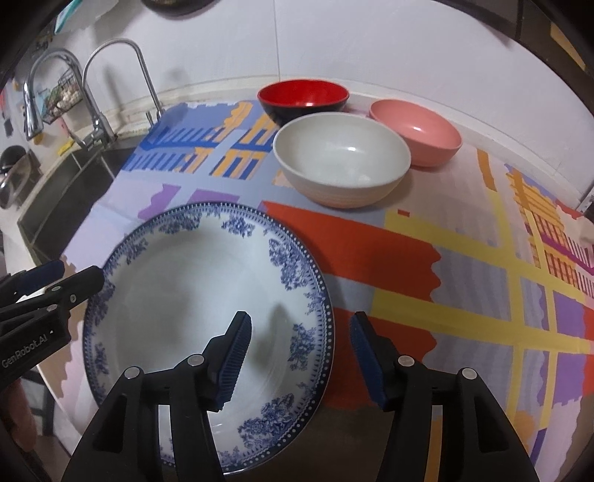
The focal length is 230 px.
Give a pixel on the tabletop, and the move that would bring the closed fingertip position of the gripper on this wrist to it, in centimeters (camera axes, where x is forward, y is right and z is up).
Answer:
(464, 237), offset (6.8, 17.2, 5.5)

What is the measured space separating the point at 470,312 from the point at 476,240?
8.8 centimetres

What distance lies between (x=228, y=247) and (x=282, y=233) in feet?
0.153

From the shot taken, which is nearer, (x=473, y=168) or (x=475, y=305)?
(x=475, y=305)

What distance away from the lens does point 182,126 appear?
0.340 m

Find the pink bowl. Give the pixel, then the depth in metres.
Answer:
(420,130), 0.263 metres

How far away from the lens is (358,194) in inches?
6.67

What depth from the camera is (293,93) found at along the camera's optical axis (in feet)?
0.920

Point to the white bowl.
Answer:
(342,163)

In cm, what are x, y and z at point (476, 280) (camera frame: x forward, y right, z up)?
(17.2, 16.9, -2.5)

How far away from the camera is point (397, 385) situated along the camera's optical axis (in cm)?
6.5

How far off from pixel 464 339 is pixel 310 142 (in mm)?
246

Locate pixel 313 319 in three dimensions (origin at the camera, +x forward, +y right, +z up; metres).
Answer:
(0.139, 0.008, -0.040)

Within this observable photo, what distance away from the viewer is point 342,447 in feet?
0.371

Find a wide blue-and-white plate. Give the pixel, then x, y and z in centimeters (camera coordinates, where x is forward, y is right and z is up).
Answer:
(193,297), at (17.2, -8.8, -3.5)

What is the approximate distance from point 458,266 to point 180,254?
25.6cm

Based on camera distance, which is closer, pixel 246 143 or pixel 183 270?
pixel 183 270

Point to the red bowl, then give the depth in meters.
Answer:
(303, 98), 0.286 meters

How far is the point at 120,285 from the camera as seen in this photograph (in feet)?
0.522

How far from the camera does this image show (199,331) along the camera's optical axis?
0.513 ft

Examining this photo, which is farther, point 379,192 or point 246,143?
point 246,143

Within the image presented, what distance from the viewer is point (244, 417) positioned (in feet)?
0.363
